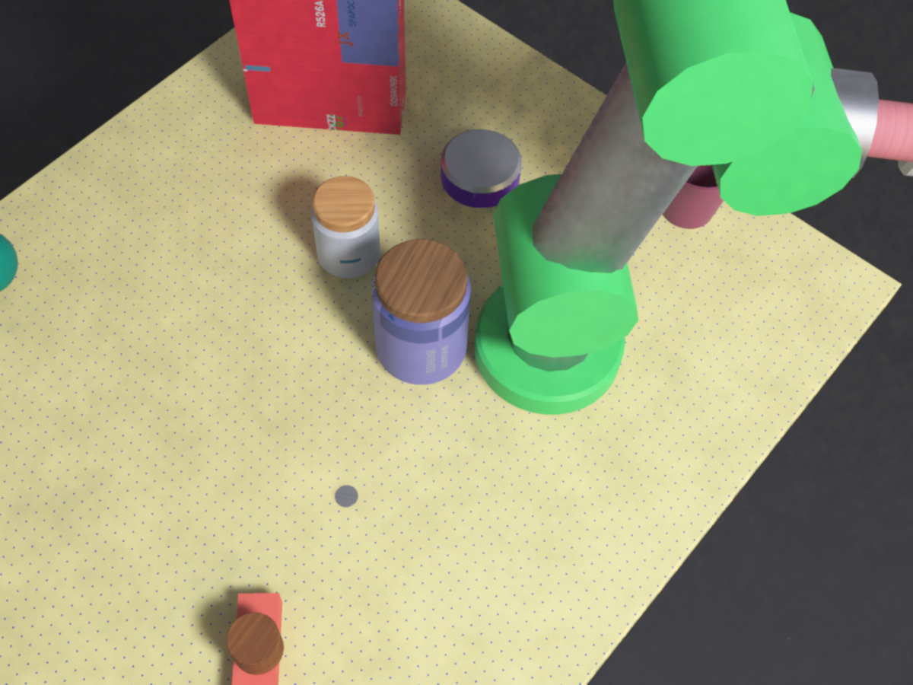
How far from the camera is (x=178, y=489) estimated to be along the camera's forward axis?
1.018 m

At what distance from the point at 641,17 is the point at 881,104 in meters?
0.266

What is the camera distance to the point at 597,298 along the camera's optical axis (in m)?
0.907

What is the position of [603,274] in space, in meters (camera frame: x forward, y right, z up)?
(0.908, 0.119, 0.055)

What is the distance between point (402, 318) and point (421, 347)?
4.3 cm

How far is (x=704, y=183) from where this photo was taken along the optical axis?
1.190m

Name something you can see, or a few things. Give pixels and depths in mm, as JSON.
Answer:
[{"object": "can", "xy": [480, 167], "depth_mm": 1166}, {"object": "coin", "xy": [346, 496], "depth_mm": 1017}]

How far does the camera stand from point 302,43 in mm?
1117

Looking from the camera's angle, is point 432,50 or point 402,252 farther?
point 432,50

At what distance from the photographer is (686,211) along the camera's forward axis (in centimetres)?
114.3

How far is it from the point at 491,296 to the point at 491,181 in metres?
0.139

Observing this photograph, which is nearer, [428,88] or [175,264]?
[175,264]

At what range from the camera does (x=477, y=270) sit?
3.754 feet

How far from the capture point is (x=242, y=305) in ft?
3.662

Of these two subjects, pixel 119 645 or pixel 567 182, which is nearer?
pixel 567 182

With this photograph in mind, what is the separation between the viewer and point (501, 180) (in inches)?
45.59

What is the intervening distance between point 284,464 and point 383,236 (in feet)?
0.889

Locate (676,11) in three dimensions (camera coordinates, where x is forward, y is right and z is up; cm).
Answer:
(70.2, 13.8, 20.7)
